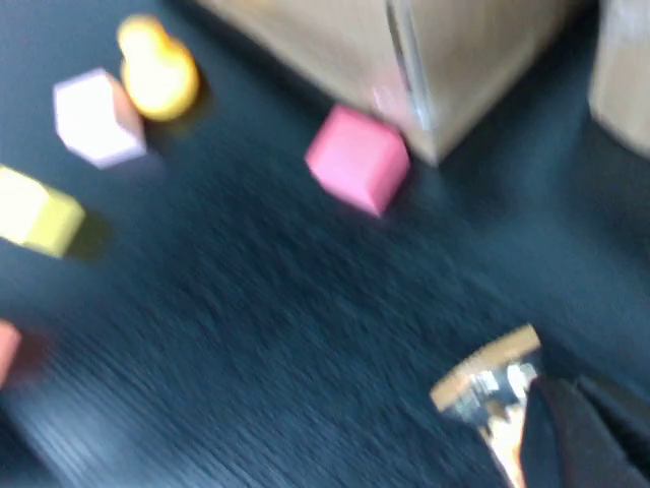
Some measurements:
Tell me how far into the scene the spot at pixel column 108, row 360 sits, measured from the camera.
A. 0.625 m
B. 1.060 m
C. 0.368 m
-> C. 0.368 m
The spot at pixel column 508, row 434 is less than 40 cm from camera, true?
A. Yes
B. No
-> A. Yes
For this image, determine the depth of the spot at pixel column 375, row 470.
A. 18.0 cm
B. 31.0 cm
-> B. 31.0 cm
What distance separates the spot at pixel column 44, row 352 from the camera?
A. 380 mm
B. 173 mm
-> A. 380 mm
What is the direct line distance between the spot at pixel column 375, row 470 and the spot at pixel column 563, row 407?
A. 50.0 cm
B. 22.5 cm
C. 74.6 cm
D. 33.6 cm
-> B. 22.5 cm
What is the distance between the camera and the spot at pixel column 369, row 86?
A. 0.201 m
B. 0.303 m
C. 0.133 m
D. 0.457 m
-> B. 0.303 m
